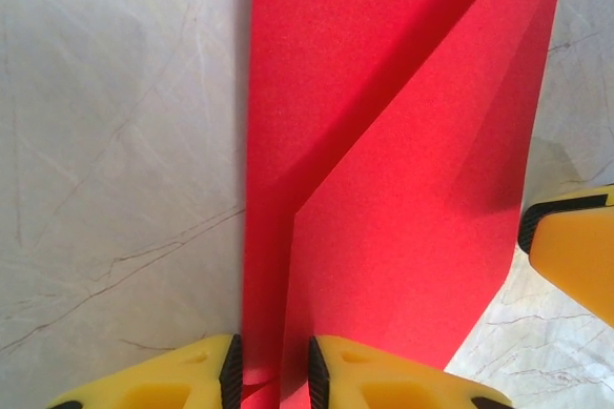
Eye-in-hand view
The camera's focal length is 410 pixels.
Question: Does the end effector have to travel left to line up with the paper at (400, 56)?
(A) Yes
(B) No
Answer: B

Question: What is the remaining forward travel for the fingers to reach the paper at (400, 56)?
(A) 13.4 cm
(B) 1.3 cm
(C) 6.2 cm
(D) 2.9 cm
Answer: D

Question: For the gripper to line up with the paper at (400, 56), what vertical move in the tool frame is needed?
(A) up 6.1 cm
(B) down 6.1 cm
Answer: A

